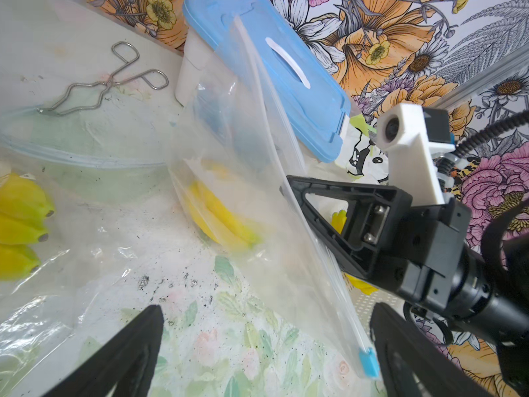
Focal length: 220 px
The remaining forward travel before the fingers are even with the banana @ (15, 263) is 92 millimeters.
The arm's lateral step to align the jaws with the banana @ (15, 263) is 233 millimeters left.
